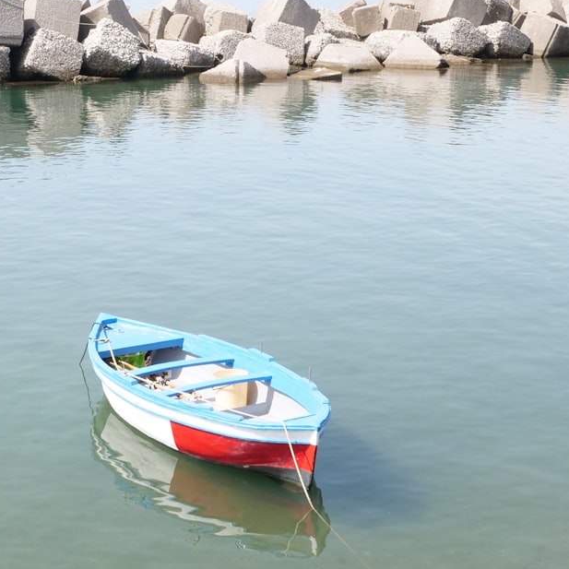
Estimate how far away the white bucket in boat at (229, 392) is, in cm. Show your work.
Edge pixels: (231, 368), (231, 409)
Actual size ≈ 30.6 cm
Size in pixels = 409 - 368 = 41 px
Focal length ≈ 1050 px
Depth = focal length · actual size / size in pixels = 1050 · 30.6 / 41 = 783.7 cm
